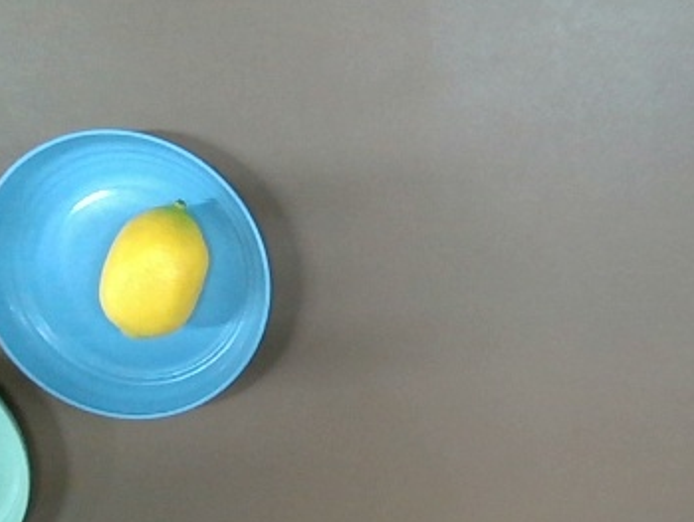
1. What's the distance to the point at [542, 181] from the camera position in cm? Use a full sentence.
Looking through the camera, the point at [542, 181] is about 51.2 centimetres away.
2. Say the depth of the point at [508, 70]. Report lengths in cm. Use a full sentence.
The estimated depth of the point at [508, 70] from the camera is 50.1 centimetres.
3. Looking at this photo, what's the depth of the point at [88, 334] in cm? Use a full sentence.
From the lens, the point at [88, 334] is about 56.5 centimetres away.
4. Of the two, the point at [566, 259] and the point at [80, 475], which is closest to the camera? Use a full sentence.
Of the point at [566, 259] and the point at [80, 475], the camera is closer to the point at [566, 259].
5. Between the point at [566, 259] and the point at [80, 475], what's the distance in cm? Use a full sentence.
Measured point to point, the point at [566, 259] and the point at [80, 475] are 39.5 centimetres apart.
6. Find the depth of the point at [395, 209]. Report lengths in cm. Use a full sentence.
Seen from the camera, the point at [395, 209] lies at a depth of 52.9 centimetres.
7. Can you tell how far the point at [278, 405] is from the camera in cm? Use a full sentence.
From where the picture was taken, the point at [278, 405] is about 56.6 centimetres away.
